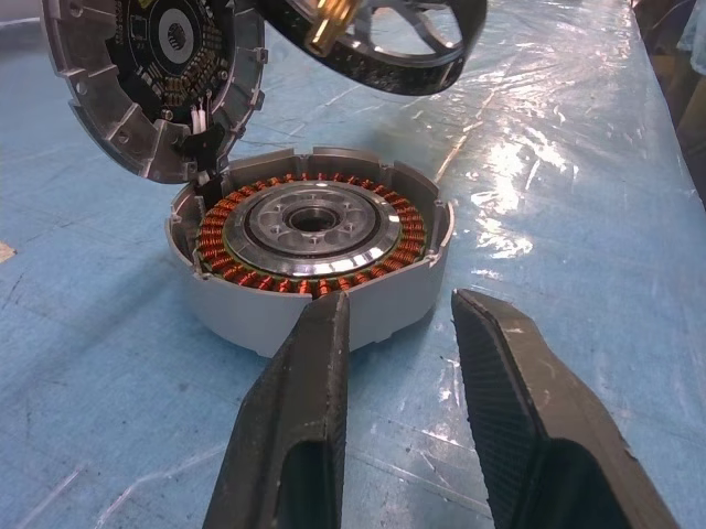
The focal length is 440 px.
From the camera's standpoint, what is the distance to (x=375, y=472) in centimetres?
11.3

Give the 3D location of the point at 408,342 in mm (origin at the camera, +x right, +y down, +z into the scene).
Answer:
(19, 25, 147)

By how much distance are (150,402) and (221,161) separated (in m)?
0.090

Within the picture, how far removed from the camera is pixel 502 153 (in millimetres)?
269

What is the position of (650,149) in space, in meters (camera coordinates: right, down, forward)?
(0.194, -0.078, 0.284)

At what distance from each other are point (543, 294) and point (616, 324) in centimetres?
2.7

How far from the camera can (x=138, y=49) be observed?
12.8 centimetres

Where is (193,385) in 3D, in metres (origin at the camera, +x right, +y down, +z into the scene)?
(-0.048, 0.035, 0.131)

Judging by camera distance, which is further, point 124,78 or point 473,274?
point 473,274

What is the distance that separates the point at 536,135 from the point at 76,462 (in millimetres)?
302

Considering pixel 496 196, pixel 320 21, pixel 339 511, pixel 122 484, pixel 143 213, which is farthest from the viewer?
pixel 496 196

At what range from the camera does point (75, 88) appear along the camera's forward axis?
107 millimetres

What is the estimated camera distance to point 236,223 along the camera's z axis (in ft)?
0.490

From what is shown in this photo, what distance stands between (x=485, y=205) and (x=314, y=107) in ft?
0.541

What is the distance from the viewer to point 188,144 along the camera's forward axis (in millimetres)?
149

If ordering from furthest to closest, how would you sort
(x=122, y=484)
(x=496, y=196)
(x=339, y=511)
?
1. (x=496, y=196)
2. (x=122, y=484)
3. (x=339, y=511)

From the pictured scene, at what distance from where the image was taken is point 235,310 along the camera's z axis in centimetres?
12.1

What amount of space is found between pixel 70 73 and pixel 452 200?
6.65 inches

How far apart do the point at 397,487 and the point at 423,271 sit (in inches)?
2.27

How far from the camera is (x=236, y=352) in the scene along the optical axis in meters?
0.141

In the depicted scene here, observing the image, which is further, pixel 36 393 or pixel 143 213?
pixel 143 213

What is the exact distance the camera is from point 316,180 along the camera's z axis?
0.173 metres

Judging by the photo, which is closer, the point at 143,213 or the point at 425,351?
the point at 425,351
